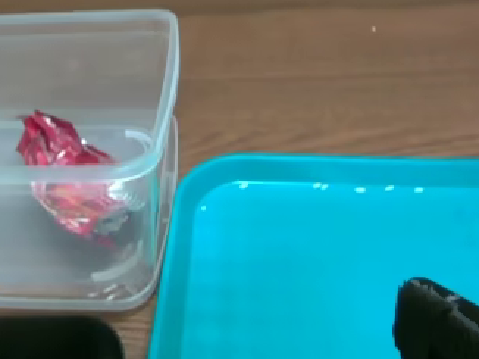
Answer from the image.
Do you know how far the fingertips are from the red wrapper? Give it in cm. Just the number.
14.3
